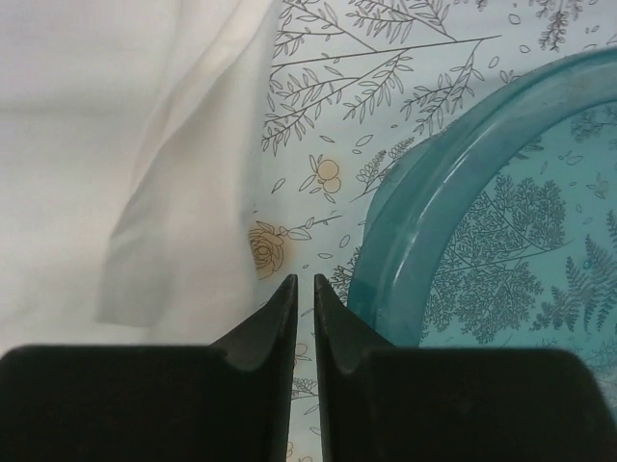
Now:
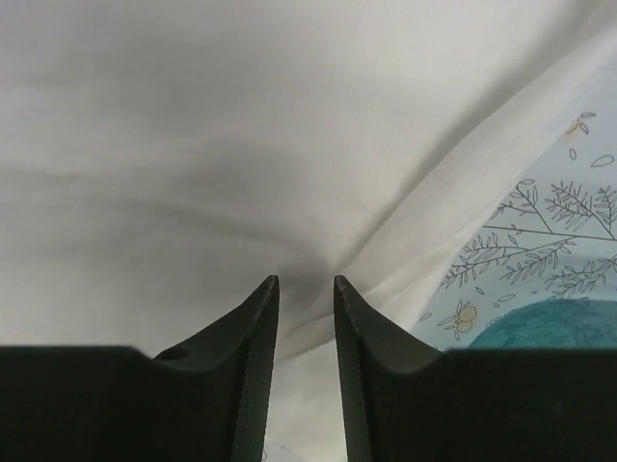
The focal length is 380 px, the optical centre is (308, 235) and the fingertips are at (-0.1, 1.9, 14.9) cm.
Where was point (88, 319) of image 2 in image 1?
out of view
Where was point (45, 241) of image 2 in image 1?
out of view
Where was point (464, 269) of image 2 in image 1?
[294, 119]
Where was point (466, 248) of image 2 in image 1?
[282, 94]
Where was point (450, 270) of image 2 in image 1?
[278, 123]
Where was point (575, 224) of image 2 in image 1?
[398, 35]
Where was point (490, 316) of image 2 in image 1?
[356, 166]
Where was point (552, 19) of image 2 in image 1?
out of view
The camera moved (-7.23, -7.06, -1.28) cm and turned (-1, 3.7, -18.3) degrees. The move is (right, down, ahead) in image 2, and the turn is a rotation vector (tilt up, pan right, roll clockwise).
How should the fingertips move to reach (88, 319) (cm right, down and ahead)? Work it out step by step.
Same point in image 1: out of view, so can't triangulate
Depth ≈ 14.6 cm
Right of the camera ≈ -8.6 cm
Down from the camera ≈ 3.3 cm
From the fingertips = (right, down, depth) - fingertips = (-8.6, 3.3, 14.6) - (-0.1, 1.9, 14.9) = (-8.5, 1.4, -0.3) cm
Between the fingers? no
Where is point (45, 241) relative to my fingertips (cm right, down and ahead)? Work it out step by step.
Same point in image 1: out of view, so can't triangulate
Depth ≈ 13.0 cm
Right of the camera = (x - centre x) × depth / focal length = (45 - 308) × 13.0 / 380 = -9.0 cm
Down from the camera = (y - centre y) × depth / focal length = (241 - 235) × 13.0 / 380 = 0.2 cm
From the fingertips = (right, down, depth) - fingertips = (-9.0, 0.2, 13.0) - (-0.1, 1.9, 14.9) = (-8.9, -1.7, -1.9) cm
Between the fingers? no
